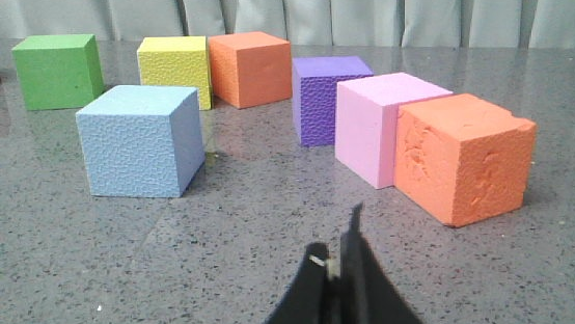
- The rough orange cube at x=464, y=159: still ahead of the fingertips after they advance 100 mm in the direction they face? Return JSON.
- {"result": true}
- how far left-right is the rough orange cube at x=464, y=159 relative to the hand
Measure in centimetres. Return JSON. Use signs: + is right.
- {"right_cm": 7.3}
